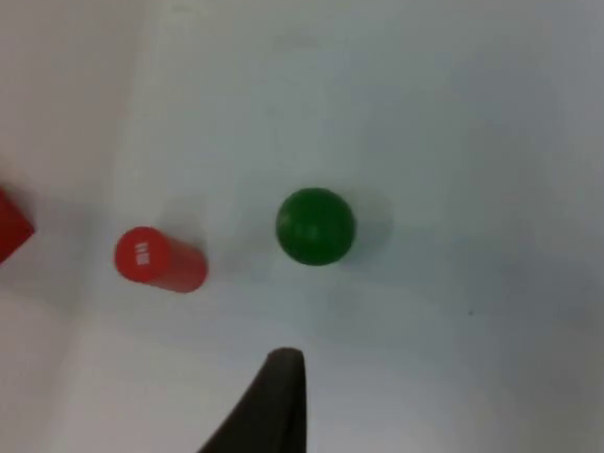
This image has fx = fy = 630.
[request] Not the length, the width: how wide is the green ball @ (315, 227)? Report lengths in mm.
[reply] 44 mm
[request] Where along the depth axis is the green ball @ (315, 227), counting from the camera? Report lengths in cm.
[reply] 33.5 cm
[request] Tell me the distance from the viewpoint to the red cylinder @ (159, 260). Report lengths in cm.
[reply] 32.0 cm
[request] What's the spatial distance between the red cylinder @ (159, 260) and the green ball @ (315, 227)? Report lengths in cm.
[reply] 8.1 cm
